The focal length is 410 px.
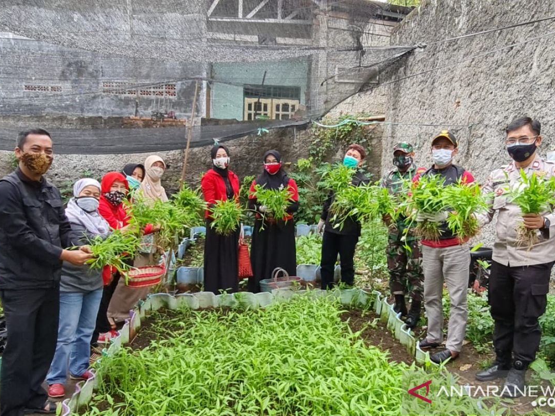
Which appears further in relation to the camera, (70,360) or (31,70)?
(31,70)

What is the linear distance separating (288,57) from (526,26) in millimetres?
3130

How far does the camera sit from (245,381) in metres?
2.74

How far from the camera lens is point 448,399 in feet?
8.19

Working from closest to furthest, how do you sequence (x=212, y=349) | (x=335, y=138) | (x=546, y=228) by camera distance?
(x=546, y=228)
(x=212, y=349)
(x=335, y=138)

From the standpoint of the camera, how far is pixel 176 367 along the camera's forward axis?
9.59 feet

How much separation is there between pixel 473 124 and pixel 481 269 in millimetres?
2147

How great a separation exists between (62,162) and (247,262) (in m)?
5.56

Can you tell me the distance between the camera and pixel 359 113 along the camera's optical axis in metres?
9.14

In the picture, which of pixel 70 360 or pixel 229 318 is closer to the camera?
pixel 70 360

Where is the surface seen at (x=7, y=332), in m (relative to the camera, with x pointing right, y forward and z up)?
(-1.66, 2.56, -0.76)

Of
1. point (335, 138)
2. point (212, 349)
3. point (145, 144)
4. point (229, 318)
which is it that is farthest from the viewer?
point (335, 138)

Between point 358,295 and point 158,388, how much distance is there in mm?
2361

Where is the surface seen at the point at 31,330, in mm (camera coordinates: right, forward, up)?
(-1552, 2622, -773)

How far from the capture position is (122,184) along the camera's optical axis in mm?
3829

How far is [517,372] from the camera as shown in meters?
2.82

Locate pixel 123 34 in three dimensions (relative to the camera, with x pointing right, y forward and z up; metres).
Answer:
(-2.11, 5.65, 2.38)

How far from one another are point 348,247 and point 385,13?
630 cm

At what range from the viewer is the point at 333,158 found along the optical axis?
8.82 metres

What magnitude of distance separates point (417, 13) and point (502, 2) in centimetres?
252

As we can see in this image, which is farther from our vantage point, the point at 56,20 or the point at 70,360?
the point at 56,20

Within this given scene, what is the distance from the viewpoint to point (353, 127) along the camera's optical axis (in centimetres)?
865

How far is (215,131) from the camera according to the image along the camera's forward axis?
24.0 feet
